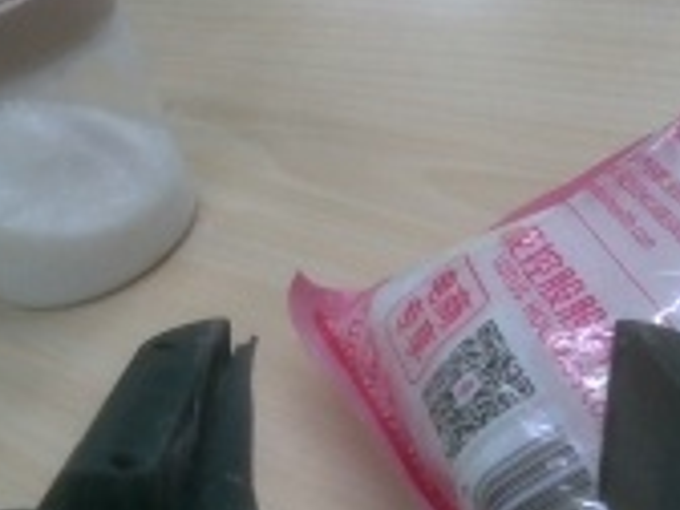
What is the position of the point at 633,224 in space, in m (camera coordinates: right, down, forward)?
(0.055, -0.005, 0.165)

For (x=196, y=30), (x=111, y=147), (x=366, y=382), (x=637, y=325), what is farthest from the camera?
(x=196, y=30)

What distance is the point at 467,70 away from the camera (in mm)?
341

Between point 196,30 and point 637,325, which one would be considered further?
point 196,30

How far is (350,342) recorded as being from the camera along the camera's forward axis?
211 mm

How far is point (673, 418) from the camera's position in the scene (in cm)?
8.4

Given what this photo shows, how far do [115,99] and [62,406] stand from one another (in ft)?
0.298

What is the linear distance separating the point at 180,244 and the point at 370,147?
0.246 ft

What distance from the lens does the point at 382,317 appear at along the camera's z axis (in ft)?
0.641

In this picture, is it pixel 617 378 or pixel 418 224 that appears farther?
pixel 418 224

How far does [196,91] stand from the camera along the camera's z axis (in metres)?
0.382

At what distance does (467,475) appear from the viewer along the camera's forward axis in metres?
0.148

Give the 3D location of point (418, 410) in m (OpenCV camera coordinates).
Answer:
(0.015, 0.031, 0.171)

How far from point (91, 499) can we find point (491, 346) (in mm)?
104

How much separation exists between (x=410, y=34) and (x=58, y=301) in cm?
18.7

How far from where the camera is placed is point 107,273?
27.5 cm

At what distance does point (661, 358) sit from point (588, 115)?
8.81 inches

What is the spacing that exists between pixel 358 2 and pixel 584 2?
105 millimetres

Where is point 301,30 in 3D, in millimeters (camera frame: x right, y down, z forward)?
(-17, -101, 406)

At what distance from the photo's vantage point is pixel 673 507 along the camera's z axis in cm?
8.2

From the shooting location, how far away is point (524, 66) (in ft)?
1.098

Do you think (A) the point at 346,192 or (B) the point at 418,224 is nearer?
(B) the point at 418,224

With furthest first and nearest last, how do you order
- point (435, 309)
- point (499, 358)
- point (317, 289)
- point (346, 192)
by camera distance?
point (346, 192) > point (317, 289) > point (435, 309) > point (499, 358)
